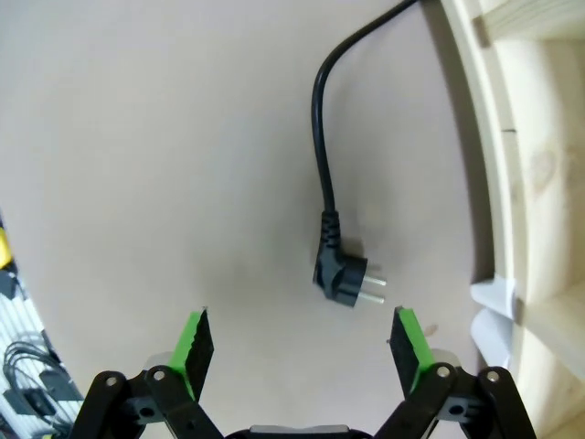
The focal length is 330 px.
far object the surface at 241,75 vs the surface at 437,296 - the surface at 437,296
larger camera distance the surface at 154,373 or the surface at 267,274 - the surface at 267,274
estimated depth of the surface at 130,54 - 20.3 centimeters
